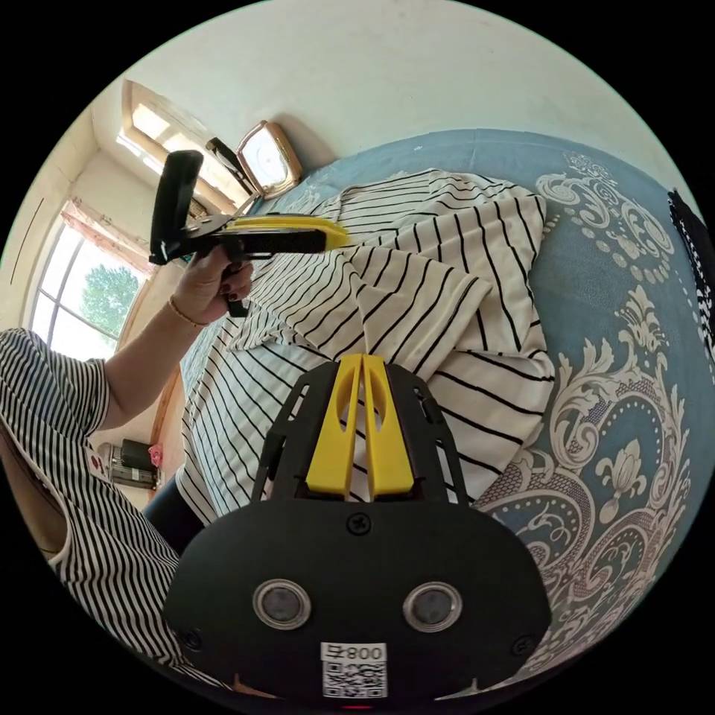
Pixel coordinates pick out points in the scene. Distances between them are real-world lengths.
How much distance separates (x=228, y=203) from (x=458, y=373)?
2712 mm

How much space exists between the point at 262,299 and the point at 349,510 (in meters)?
0.44

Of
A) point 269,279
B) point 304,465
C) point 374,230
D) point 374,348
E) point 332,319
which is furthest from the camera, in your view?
point 269,279

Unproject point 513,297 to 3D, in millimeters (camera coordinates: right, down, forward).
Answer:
(133, -56, 146)

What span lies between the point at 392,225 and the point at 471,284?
0.18m

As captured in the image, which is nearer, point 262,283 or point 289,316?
point 289,316

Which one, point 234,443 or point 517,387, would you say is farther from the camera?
point 234,443

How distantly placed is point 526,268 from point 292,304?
31.6 centimetres

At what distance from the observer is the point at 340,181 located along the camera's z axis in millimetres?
507

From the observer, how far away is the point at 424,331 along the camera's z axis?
0.618 ft

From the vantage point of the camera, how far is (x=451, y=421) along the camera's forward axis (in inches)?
6.16

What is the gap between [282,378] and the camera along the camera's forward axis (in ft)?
0.91

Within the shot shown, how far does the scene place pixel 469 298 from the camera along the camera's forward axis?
0.565ft

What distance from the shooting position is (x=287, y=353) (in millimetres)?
291

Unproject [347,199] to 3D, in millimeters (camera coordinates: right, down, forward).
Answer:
(-29, -395, 418)

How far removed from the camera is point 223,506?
9.73 inches

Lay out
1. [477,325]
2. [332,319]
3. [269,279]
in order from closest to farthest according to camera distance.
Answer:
[477,325] < [332,319] < [269,279]

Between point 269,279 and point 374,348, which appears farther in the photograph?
point 269,279

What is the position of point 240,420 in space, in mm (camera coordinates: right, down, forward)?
(-193, 94, 297)

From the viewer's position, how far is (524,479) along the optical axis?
112mm

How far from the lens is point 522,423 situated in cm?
12.5

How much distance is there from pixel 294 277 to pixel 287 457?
1.184ft

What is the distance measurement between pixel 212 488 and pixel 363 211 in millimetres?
606
